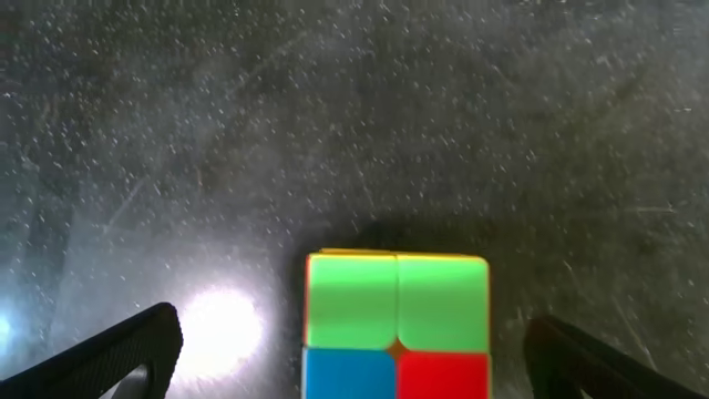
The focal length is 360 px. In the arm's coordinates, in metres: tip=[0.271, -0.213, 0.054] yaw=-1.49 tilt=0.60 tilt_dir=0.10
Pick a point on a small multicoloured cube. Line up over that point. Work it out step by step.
Small multicoloured cube: pixel (396, 323)
Going straight down, the gripper lands at: (353, 314)
Error right in the image ≈ 0.012 m
Error up in the image ≈ -0.001 m
Image right, in the arm's axes = (cos(yaw), sin(yaw)) = (cos(-1.49), sin(-1.49)) = (0.081, -0.997)
Image up, in the arm's axes = (-sin(yaw), cos(yaw)) = (0.997, 0.081)
Move = error right × image right + error up × image up = 0.012 × (0.081, -0.997) + (-0.001) × (0.997, 0.081) = (0.000, -0.012) m
Target = tip + move = (0.271, -0.213) + (0.000, -0.012) = (0.271, -0.225) m
Distance to move = √(0.000² + (-0.012)²) = 0.012 m
Lined up to begin with (within 0.02 m)? 0.012 < 0.02, so yes
